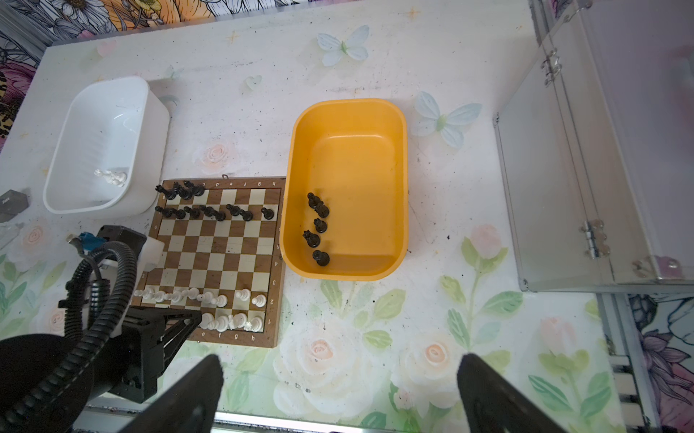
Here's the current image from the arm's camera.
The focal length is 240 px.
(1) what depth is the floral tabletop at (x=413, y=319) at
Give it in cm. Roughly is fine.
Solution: Approximately 33 centimeters.
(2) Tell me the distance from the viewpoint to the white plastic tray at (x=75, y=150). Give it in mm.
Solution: It's about 445 millimeters away.
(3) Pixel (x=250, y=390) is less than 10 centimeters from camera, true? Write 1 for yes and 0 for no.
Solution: 0
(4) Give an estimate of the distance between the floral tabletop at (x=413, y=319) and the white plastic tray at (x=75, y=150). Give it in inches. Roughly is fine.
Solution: Looks like 25 inches.
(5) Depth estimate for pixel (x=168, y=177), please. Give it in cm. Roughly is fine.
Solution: It's 45 centimeters away.
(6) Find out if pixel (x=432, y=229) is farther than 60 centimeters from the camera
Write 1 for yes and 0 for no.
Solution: 0
